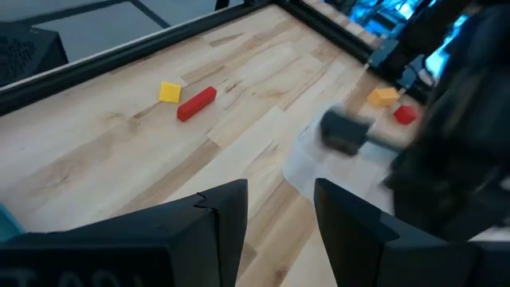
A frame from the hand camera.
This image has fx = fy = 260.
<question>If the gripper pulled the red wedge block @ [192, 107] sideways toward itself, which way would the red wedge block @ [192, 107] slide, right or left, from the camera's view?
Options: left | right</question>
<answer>right</answer>
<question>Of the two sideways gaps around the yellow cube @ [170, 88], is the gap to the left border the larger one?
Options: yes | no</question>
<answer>no</answer>
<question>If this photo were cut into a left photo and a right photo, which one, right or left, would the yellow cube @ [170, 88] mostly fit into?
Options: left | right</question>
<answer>left</answer>
